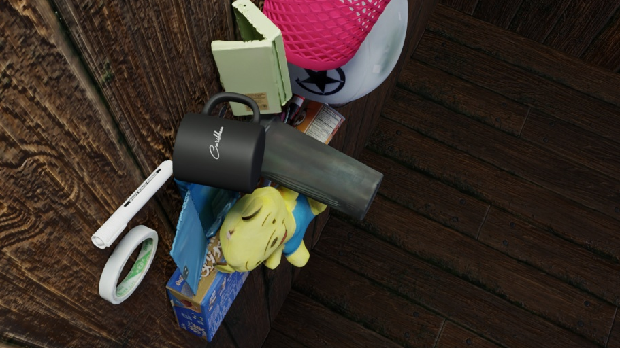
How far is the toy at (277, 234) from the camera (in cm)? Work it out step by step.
Opposite edges: (230, 209), (325, 209)
Actual size across the view ≈ 14.4 cm
Size in the image = 325 − 230 = 95 px
Focal length ≈ 620 px
Distance = focal length × actual size / size in the image = 620 × 14.4 / 95 = 94.0 cm
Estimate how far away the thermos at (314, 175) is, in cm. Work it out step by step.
Opposite edges: (260, 123), (381, 183)
Actual size across the view ≈ 18.9 cm
Size in the image = √((381 − 260)² + (183 − 123)²) = 135 px
Distance = focal length × actual size / size in the image = 620 × 18.9 / 135 = 86.8 cm
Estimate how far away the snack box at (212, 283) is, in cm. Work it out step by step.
Opposite edges: (220, 246), (177, 322)
Actual size across the view ≈ 14.5 cm
Size in the image = √((220 − 177)² + (322 − 246)²) = 87 px
Distance = focal length × actual size / size in the image = 620 × 14.5 / 87 = 103.3 cm
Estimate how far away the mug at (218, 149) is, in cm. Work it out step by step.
Opposite edges: (222, 92), (222, 189)
Actual size across the view ≈ 11.0 cm
Size in the image = 189 − 92 = 97 px
Distance = focal length × actual size / size in the image = 620 × 11.0 / 97 = 70.3 cm
